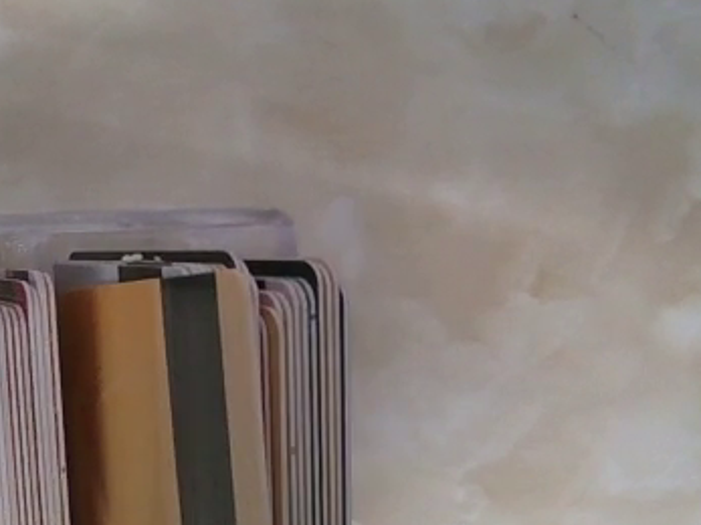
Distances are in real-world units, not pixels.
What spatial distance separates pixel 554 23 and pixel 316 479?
0.122m

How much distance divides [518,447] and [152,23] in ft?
0.385

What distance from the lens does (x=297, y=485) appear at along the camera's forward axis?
86 mm

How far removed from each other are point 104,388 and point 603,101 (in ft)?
0.410

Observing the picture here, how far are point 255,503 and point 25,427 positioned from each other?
0.032 meters

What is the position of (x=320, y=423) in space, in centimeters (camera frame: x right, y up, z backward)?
(-0.3, -1.8, -8.8)

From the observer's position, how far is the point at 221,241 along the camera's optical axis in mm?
164

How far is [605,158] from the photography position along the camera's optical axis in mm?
176

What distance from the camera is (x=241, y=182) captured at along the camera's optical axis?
16.4cm

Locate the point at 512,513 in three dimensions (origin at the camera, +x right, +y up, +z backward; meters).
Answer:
(0.035, -0.056, -0.175)

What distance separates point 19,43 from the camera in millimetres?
157

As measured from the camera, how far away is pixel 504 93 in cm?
17.2

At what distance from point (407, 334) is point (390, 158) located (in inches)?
1.45

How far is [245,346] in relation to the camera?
0.082 meters

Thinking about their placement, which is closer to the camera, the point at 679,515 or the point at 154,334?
the point at 154,334

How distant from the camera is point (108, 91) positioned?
0.160m

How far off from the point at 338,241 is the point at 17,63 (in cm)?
7.4

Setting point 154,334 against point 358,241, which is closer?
point 154,334

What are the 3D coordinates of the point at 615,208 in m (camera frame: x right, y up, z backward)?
(0.055, 0.011, -0.176)

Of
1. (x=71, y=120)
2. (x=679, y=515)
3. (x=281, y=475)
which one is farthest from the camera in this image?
(x=679, y=515)

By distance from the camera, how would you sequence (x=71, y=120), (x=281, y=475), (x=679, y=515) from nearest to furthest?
1. (x=281, y=475)
2. (x=71, y=120)
3. (x=679, y=515)

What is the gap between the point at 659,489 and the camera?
180 millimetres
